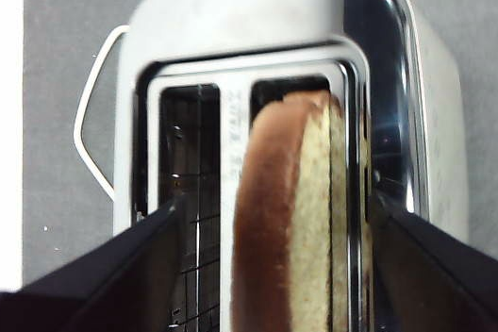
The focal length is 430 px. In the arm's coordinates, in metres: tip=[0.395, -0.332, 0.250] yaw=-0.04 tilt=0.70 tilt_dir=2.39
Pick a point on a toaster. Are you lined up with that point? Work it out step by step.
Toaster: at (244, 30)
Where the gripper would land if lowered straight down: (349, 205)
Offset right in the image ≈ -0.046 m
Offset up in the image ≈ 0.074 m
Image right, in the arm's axes = (cos(yaw), sin(yaw)) = (cos(-0.04), sin(-0.04)) = (0.999, -0.040)
Image up, in the arm's axes = (-sin(yaw), cos(yaw)) = (0.040, 0.999)
Move = offset right × image right + offset up × image up = -0.046 × (0.999, -0.040) + 0.074 × (0.040, 0.999) = (-0.043, 0.076) m
Goal = tip + move = (0.395, -0.332) + (-0.043, 0.076) = (0.352, -0.256) m
Length of the move = √((-0.043)² + 0.076²) = 0.087 m
Lined up (within 0.02 m)? 0.087 ≥ 0.02, so no
